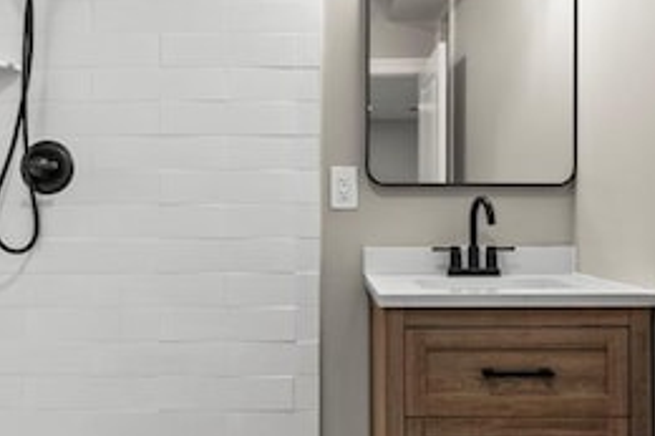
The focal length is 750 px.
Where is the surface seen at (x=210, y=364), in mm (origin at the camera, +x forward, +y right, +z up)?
(2204, -344, -426)

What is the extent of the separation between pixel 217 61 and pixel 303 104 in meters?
0.28

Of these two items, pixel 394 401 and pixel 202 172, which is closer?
pixel 394 401

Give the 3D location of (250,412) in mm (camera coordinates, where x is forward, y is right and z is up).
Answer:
(2210, -227, -566)

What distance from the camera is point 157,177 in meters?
2.19

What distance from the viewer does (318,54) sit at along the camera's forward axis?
2198mm

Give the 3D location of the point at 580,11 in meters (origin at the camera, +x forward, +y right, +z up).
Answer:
(2.20, 0.74, 0.61)

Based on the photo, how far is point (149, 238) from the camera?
219 centimetres

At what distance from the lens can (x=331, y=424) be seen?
2.26 metres

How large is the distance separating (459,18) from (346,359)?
1.06 meters

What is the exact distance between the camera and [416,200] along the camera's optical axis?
225 cm

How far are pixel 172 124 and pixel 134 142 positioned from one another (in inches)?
4.8

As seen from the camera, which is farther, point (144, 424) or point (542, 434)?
point (144, 424)

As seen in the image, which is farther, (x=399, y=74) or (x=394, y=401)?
(x=399, y=74)

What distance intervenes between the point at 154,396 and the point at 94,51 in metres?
1.02

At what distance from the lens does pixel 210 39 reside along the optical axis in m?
2.18

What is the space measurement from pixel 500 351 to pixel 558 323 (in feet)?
0.47

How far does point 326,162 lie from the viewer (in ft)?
7.34

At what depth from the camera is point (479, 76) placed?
2.21m

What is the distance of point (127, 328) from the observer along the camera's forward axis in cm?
219

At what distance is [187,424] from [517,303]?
1058 mm
